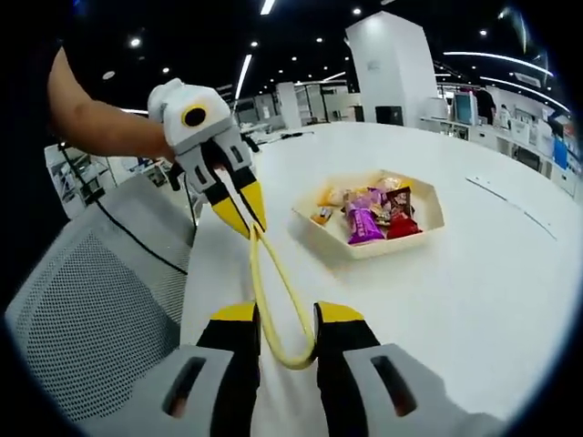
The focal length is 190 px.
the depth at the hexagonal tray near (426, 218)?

I'd estimate 21.5 centimeters.

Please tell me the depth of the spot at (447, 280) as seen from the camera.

I'd say 13.9 centimeters.

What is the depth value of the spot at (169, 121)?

Roughly 15.0 centimeters.

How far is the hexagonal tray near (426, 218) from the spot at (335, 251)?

I get 13.9 centimeters.

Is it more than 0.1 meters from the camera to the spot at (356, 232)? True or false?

True.

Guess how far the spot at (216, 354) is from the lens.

I'd say 5.3 centimeters.

